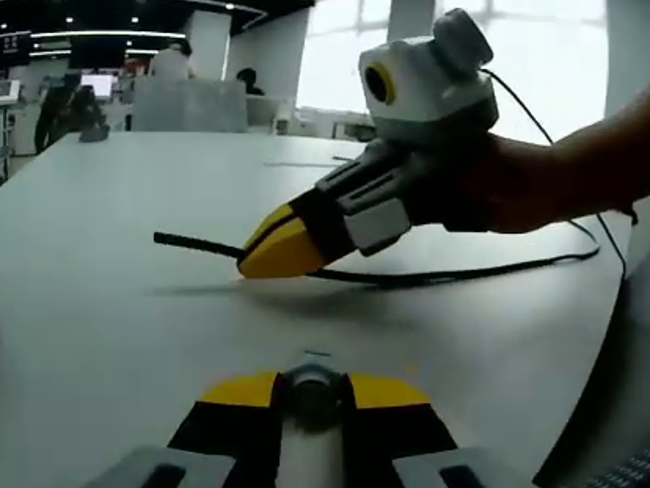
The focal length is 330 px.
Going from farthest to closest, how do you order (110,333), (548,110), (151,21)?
(151,21) > (548,110) > (110,333)

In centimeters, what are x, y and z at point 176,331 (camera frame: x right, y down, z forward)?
(-7.2, 4.4, 14.8)

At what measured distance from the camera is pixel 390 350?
16.4cm

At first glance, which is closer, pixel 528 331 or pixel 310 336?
pixel 310 336

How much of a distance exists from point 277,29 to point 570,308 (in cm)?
599.2

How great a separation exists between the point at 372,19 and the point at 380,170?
4012 mm

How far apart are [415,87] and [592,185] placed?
0.437ft

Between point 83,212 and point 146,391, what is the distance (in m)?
0.24

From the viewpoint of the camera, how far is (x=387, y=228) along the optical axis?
16.7cm

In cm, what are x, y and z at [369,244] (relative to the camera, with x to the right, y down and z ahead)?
(2.3, 0.0, 17.1)

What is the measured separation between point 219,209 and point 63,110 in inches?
99.52

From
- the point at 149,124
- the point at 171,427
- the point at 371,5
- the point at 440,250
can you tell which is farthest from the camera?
the point at 371,5

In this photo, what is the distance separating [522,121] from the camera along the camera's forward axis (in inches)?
86.28

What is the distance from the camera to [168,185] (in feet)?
1.26

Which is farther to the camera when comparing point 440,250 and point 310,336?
point 440,250

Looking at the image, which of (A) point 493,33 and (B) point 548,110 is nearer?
(B) point 548,110

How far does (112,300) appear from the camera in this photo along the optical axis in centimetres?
15.7

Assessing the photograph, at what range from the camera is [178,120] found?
1.09 metres

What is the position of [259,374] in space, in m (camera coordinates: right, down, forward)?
(-0.023, 0.047, 0.111)

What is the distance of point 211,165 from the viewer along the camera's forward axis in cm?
53.4

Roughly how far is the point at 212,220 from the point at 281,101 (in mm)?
3120

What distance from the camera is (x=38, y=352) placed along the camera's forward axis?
0.10 m

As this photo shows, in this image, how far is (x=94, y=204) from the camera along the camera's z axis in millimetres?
282
